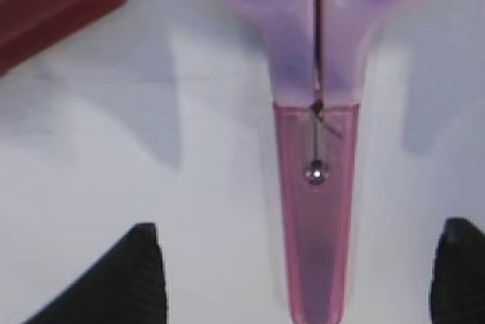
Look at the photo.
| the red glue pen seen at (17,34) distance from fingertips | 6.5 cm |
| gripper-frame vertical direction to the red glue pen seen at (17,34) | up |
